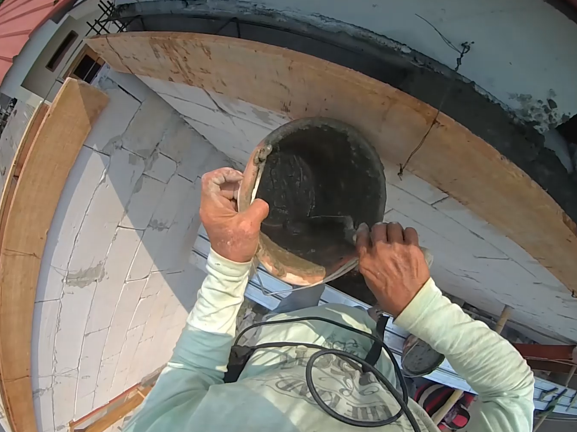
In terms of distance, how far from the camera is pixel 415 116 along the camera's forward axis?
0.923 ft

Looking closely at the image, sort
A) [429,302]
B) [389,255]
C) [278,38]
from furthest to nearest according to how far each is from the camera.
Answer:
[278,38] > [389,255] > [429,302]

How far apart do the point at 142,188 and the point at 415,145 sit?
3.381 feet

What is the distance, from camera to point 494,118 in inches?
10.54

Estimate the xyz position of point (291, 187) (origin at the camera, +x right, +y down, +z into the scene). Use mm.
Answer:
(5, -55, 516)

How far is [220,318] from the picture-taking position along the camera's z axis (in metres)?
0.327

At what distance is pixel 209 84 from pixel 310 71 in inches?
10.31

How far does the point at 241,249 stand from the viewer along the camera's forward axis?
0.299m

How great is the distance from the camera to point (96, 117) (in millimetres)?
593

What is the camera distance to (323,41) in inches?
13.97

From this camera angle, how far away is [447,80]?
284 millimetres

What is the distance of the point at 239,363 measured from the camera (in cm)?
41.4

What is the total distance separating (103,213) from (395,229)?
3.216ft

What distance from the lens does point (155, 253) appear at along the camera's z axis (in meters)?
1.312

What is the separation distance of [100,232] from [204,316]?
32.49 inches

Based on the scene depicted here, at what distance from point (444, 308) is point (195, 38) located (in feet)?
1.699

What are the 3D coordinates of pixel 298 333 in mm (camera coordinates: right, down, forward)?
(18, 216, 452)

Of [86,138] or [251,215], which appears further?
[86,138]

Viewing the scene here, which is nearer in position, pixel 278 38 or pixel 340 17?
pixel 340 17

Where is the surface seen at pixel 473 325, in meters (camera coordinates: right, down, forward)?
(0.222, 0.128, 0.237)

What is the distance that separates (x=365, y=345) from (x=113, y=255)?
3.474ft

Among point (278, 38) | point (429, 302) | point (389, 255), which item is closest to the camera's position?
point (429, 302)

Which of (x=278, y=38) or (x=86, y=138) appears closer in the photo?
(x=278, y=38)
